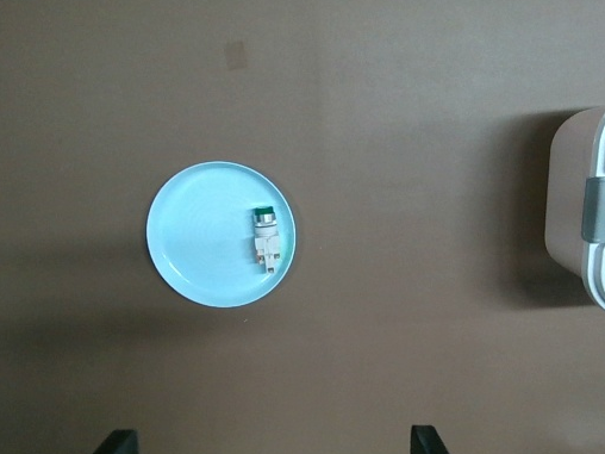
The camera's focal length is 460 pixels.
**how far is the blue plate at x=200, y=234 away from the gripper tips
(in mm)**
450

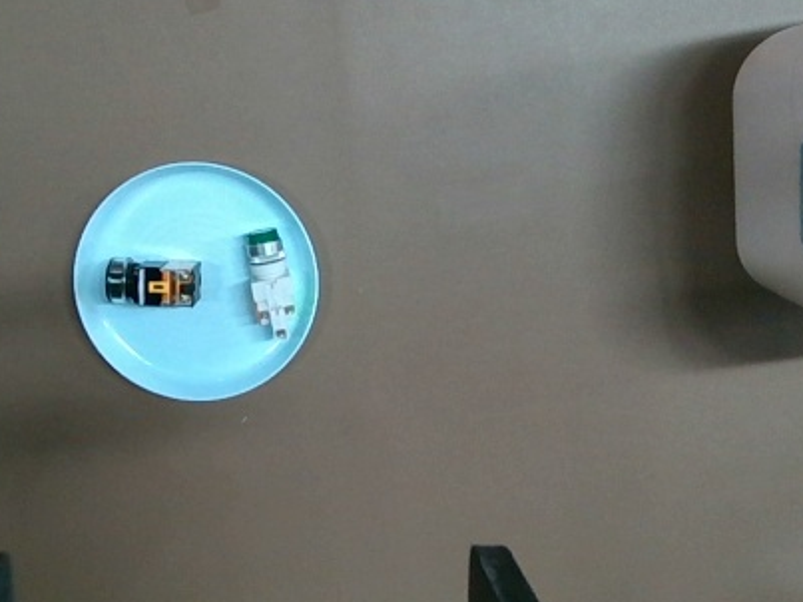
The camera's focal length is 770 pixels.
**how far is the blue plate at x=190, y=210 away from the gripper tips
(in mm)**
442

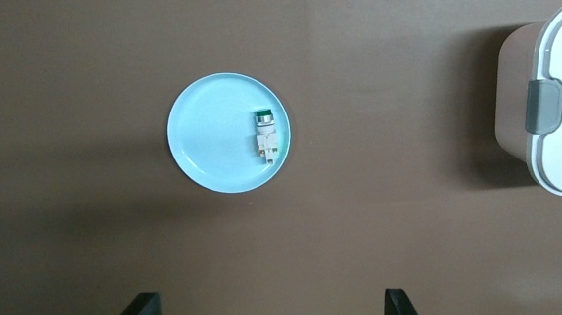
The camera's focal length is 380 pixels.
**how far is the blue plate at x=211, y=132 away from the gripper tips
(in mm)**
449

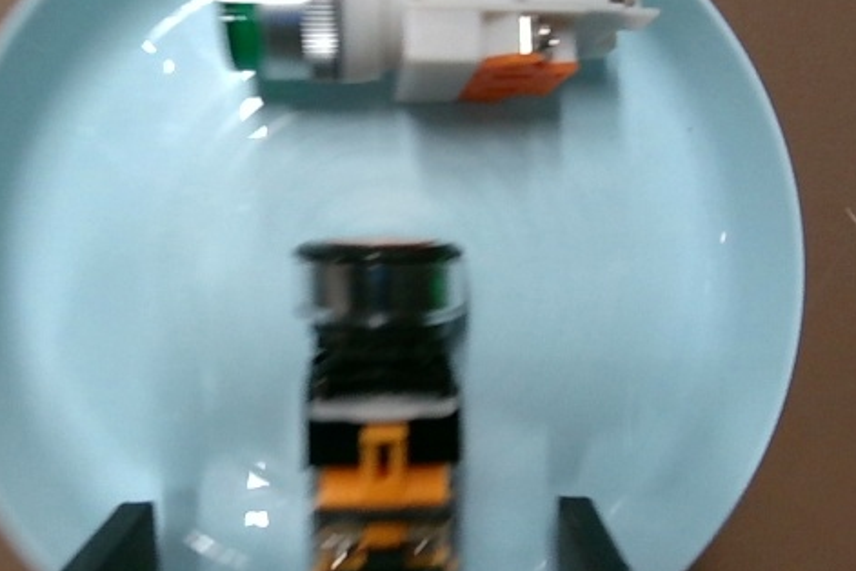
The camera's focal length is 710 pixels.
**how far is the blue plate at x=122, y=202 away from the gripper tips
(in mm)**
90

